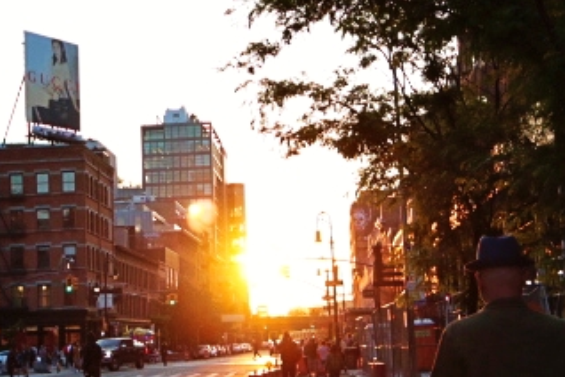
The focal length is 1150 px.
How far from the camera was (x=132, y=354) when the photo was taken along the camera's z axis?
232ft

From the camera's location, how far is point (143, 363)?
7310cm

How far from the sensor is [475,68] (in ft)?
60.7

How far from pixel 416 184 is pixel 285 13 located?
3913 mm

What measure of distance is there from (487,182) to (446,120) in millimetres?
4086

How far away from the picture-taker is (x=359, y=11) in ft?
37.5

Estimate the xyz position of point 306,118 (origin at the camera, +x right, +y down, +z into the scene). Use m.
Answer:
(0.37, -1.08, 17.82)

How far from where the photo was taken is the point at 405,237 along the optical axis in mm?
18120

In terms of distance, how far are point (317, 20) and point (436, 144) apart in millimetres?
3794

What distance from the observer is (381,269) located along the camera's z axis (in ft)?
85.3

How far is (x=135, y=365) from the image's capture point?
71896 mm

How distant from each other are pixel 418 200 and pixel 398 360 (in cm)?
1823

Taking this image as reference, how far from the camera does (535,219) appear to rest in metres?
11.1

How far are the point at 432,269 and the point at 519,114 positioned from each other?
5.89m

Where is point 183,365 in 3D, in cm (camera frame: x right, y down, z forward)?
(-656, 1175, 7607)

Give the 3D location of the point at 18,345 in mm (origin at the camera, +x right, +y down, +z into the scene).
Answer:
(-16843, 10040, 72651)

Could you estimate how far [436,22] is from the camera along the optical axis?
33.4ft
